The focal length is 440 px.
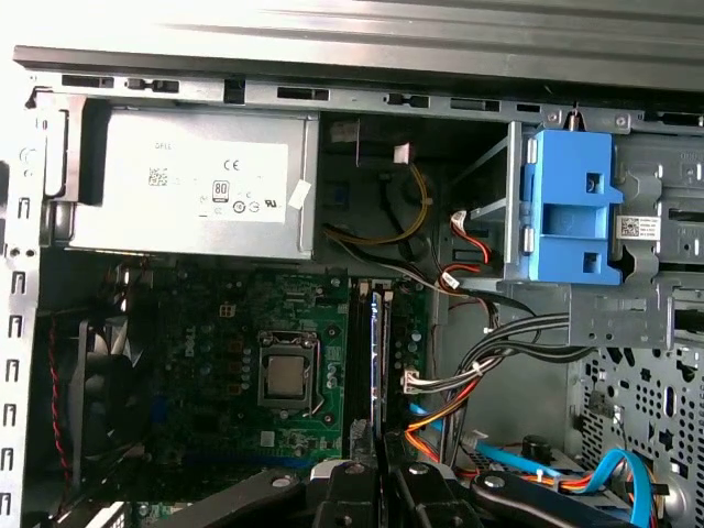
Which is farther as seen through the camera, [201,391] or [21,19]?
[201,391]

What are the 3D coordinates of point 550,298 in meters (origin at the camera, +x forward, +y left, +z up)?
(0.336, -0.155, -0.022)

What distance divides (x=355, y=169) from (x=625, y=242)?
22.4cm

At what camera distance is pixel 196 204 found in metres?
0.235

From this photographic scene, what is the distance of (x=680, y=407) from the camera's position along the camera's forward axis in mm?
285

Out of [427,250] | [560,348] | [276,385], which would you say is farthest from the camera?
[427,250]

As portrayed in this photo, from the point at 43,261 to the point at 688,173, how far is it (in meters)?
0.350

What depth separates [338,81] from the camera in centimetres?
22.8

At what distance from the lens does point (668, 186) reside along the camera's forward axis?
24.0 cm

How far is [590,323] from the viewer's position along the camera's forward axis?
23.6 centimetres

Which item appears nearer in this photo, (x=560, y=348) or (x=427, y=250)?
(x=560, y=348)

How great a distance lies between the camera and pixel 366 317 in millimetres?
372

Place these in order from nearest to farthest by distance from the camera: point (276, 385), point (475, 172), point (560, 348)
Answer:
point (560, 348), point (475, 172), point (276, 385)

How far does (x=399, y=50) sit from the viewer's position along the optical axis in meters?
0.225

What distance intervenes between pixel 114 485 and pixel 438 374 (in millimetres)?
271

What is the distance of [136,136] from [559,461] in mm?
395

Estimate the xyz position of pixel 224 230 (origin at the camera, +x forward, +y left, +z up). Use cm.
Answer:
(23.5, 6.8, 2.1)

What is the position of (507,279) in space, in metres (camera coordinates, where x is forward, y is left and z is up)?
(0.238, -0.086, -0.005)

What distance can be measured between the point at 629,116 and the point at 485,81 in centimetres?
8.2

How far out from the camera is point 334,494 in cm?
9.3

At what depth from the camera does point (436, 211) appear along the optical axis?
1.280ft

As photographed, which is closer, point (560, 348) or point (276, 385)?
point (560, 348)

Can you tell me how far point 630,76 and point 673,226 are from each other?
0.277ft
